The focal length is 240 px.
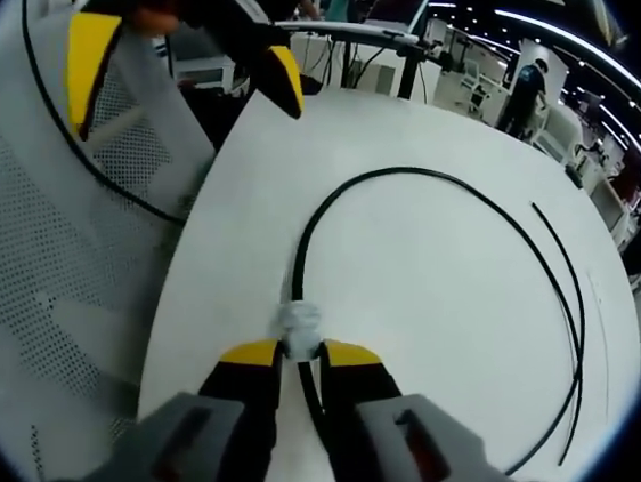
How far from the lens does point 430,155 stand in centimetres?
29.7

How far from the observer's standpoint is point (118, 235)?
139 mm

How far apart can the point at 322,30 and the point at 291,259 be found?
395 millimetres

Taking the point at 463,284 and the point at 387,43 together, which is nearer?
the point at 463,284

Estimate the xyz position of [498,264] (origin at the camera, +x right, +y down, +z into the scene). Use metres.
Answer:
(0.181, 0.025, 0.193)

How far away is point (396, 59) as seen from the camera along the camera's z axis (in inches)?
52.51

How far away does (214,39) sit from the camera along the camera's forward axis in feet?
0.352

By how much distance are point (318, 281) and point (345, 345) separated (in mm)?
64

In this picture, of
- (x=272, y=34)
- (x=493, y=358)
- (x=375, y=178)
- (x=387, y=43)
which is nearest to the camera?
(x=272, y=34)

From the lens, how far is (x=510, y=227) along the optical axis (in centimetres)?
23.1

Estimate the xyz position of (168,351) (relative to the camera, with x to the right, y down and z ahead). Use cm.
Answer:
(-9.4, 7.1, 11.8)

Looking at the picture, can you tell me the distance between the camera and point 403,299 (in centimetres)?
16.3

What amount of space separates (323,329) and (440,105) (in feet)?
13.496

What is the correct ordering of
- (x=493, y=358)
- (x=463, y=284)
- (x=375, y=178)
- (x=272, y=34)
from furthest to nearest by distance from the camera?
1. (x=375, y=178)
2. (x=463, y=284)
3. (x=493, y=358)
4. (x=272, y=34)

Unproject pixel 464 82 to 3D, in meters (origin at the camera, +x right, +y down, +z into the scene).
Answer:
(2.750, -2.878, 3.149)

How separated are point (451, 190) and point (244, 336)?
0.861ft

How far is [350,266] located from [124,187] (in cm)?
19.3

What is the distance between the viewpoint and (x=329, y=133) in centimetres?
29.5

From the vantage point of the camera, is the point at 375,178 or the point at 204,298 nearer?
the point at 204,298

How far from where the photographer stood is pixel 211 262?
0.162 meters

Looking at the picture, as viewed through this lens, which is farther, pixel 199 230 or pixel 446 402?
pixel 199 230

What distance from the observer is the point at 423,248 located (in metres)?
0.194

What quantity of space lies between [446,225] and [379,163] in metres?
0.104
